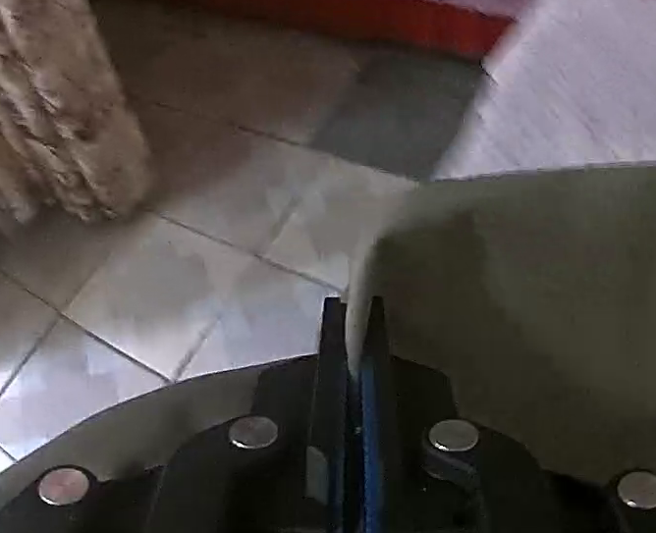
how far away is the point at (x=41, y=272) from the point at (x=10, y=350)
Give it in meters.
0.192m.
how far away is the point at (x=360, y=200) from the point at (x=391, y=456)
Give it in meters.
1.192m.
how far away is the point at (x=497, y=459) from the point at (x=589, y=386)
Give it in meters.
0.087m.
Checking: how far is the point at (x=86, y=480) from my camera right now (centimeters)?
7.0cm.
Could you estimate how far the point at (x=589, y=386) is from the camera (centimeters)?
14.8cm.
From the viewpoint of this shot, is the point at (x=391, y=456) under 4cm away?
Nope.
